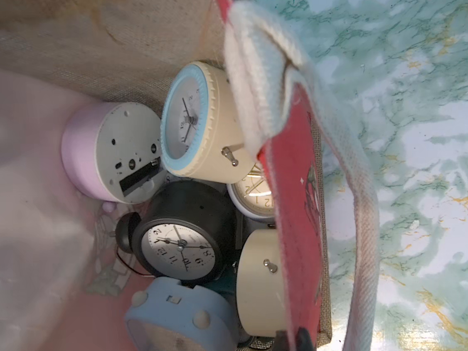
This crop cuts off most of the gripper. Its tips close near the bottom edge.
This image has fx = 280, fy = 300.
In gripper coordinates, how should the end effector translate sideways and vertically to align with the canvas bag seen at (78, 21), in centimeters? left by 9.4 cm / up by 9.6 cm
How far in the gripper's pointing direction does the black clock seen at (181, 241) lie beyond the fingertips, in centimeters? 13.2 cm
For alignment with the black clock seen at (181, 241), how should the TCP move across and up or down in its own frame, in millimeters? left by 83 mm / down by 55 mm
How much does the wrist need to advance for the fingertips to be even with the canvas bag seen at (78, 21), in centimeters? 8.7 cm
